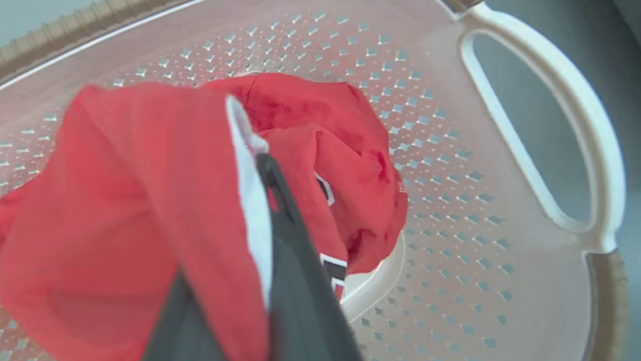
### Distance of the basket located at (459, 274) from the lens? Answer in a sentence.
The distance between the lens and the basket located at (459, 274) is 24.3 centimeters.

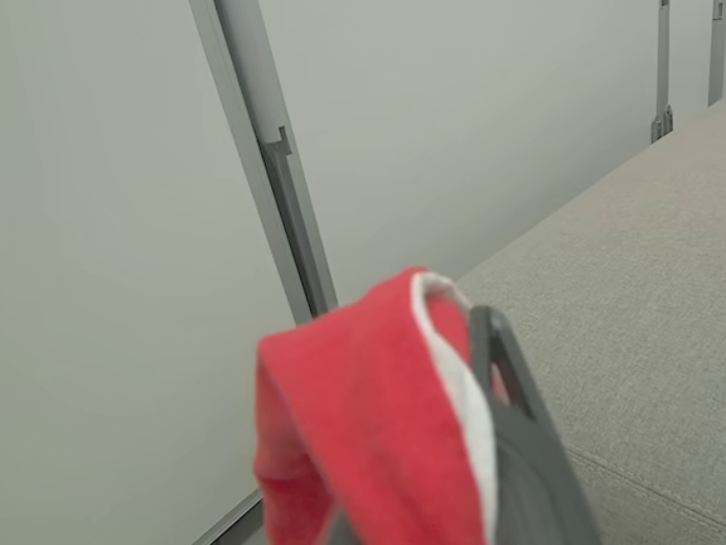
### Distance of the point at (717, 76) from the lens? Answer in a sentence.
The distance between the lens and the point at (717, 76) is 129.6 centimeters.

